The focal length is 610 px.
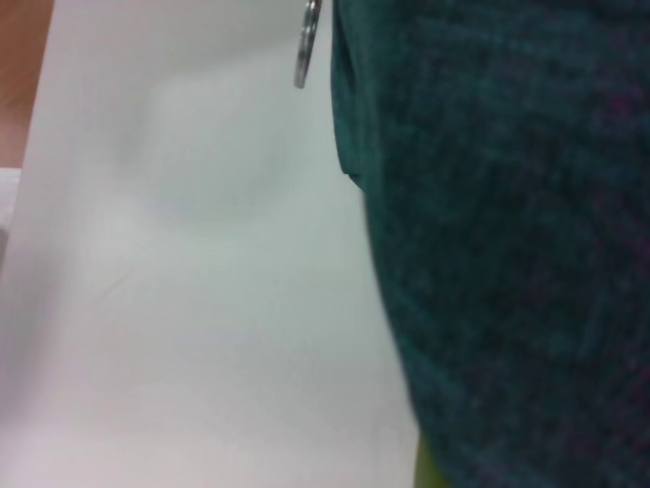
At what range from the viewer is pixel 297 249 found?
8.70 inches

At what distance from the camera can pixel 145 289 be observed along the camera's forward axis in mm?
221

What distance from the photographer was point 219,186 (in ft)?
0.745

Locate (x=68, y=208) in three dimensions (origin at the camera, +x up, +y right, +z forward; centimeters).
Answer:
(1.4, -9.7, 22.8)

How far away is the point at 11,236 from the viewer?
22.6cm

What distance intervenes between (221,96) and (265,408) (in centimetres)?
11.6

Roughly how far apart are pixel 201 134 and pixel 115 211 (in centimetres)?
4.3

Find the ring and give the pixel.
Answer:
[308, 46]

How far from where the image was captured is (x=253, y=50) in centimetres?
23.6

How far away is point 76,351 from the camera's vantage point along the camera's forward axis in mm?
218

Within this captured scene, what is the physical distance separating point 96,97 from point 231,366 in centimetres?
11.4

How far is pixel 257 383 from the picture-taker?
21.3 cm

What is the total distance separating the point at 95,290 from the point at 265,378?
6.9 cm

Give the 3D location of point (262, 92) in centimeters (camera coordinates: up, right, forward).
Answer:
(5.8, -2.6, 23.3)

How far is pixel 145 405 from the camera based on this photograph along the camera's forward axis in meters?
0.213
